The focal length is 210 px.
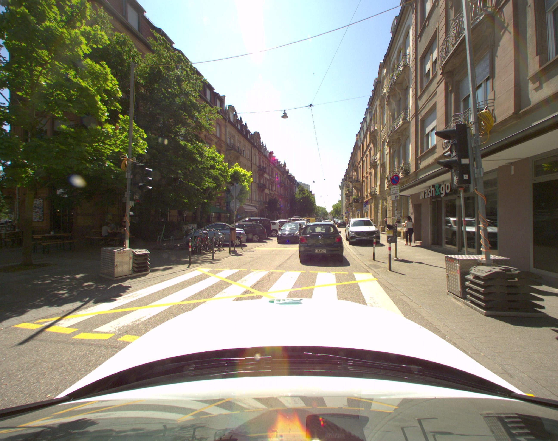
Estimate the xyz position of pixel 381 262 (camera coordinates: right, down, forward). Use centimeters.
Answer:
(339, 147, 716)

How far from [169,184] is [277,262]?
36.2 feet

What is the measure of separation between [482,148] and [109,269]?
1098 cm

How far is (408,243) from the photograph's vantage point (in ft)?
38.3

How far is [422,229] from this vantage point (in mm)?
11681

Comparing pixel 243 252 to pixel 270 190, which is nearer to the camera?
pixel 243 252

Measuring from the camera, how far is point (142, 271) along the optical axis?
20.3 ft

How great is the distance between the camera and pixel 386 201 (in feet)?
67.5

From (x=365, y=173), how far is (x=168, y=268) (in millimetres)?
33229

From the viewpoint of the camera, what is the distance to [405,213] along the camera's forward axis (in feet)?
49.8

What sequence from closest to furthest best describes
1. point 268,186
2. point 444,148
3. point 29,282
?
point 444,148 → point 29,282 → point 268,186

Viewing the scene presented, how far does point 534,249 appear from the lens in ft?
17.0

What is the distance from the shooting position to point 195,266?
7430 millimetres

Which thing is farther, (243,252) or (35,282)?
(243,252)

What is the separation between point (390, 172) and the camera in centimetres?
1827

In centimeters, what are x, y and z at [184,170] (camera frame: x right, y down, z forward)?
(-503, -249, 1069)

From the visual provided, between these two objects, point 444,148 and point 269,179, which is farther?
point 269,179

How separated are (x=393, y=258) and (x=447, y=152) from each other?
4.92 m

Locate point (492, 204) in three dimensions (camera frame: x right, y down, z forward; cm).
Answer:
(651, -45, 648)

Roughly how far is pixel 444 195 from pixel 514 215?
405 cm

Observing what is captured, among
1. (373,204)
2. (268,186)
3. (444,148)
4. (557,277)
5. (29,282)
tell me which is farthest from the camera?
(268,186)

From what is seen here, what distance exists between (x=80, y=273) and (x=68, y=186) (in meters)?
5.25

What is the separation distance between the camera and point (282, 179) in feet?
208
